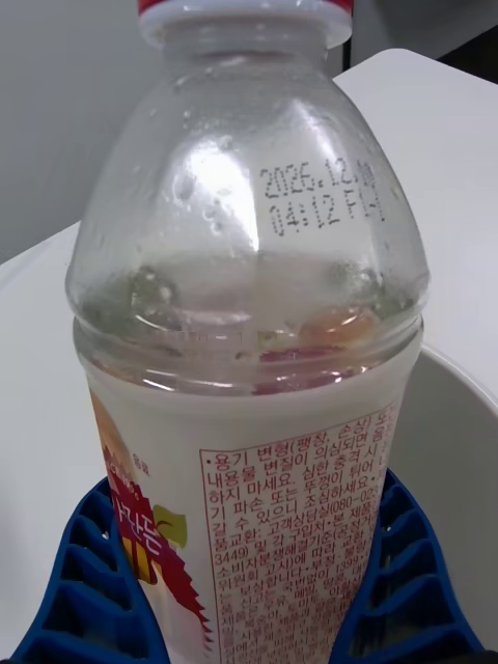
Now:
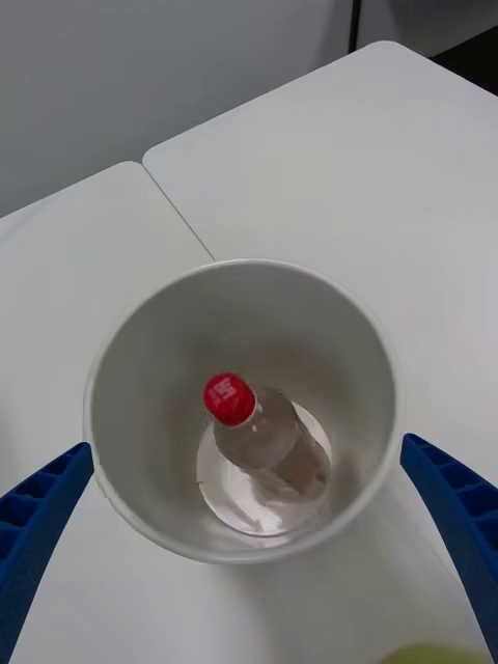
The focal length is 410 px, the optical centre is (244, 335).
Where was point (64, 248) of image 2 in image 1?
[64, 299]
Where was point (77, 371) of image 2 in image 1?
[86, 446]
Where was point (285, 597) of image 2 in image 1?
out of view
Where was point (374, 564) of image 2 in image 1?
out of view
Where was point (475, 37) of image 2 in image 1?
[468, 43]
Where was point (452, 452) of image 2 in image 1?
out of view
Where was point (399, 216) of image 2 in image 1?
[440, 237]
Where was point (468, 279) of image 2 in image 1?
out of view
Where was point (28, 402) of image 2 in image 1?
[31, 487]
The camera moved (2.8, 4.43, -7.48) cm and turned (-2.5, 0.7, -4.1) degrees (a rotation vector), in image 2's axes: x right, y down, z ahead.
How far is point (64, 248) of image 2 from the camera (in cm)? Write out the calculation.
Same point in image 1: (64, 299)
Lens distortion: small
Corrected for the turn = (64, 299) rotated by (2.5, -0.7, 4.1) degrees = (61, 268)
Parallax in y = 268 - 248 = 20 px
Pixels from centre = 268 - 335 = -67 px
Depth = (focal length * move down - pixels from centre * move ahead) / parallax = (410 * 4.43 - (-67) * (-7.48)) / 20 = (1816.3 - 501.16) / 20 = 1315.14 / 20 = 65.8 cm
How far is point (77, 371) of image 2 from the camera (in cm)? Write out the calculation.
Same point in image 1: (86, 446)
Lens distortion: small
Corrected for the turn = (86, 446) rotated by (2.5, -0.7, 4.1) degrees = (75, 416)
Parallax in y = 416 - 371 = 45 px
Pixels from centre = 416 - 335 = 81 px
Depth = (focal length * move down - pixels from centre * move ahead) / parallax = (410 * 4.43 - 81 * (-7.48)) / 45 = (1816.3 - (-605.88)) / 45 = 2422.18 / 45 = 53.8 cm
